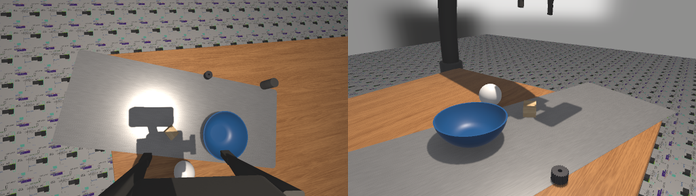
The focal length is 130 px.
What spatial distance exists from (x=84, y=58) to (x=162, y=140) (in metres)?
0.328

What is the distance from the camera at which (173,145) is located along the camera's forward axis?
0.373 metres

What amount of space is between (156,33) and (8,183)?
1499 millimetres

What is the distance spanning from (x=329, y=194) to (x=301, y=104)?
0.317 meters

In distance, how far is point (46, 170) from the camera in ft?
2.833

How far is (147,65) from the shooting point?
393 millimetres

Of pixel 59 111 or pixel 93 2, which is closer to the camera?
pixel 59 111

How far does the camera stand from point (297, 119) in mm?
456

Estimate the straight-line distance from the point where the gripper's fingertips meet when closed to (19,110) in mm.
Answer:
1324

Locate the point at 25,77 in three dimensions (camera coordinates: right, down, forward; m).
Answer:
(-1.081, -0.149, 0.919)

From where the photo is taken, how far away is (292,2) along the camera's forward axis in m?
1.454

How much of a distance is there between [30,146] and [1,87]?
0.464 m

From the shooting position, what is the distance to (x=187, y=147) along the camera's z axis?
1.242 feet

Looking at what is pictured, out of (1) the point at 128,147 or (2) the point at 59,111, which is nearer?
(1) the point at 128,147

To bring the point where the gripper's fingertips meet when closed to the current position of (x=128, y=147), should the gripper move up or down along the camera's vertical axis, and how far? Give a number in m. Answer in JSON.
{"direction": "down", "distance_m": 0.070}

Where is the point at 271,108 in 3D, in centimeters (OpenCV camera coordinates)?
(34.2, 3.7, 44.4)

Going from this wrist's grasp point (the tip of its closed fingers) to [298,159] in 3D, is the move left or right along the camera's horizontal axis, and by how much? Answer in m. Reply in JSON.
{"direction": "right", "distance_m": 0.416}

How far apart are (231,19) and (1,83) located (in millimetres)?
1976

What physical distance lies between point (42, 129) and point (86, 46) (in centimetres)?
68.7

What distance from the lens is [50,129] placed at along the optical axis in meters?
0.901

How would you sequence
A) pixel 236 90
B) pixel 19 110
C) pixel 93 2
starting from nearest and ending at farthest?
pixel 236 90 → pixel 19 110 → pixel 93 2

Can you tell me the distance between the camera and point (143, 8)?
1.142 meters

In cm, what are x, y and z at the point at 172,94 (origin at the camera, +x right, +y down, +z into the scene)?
(-0.4, -0.9, 39.3)

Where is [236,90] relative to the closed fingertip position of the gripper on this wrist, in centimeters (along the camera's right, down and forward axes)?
(20.1, -9.5, 27.9)

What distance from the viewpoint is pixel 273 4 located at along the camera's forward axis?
4.599 feet

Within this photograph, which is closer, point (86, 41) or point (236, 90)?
point (236, 90)

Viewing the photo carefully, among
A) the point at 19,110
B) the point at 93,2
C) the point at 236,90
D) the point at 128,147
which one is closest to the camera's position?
the point at 128,147
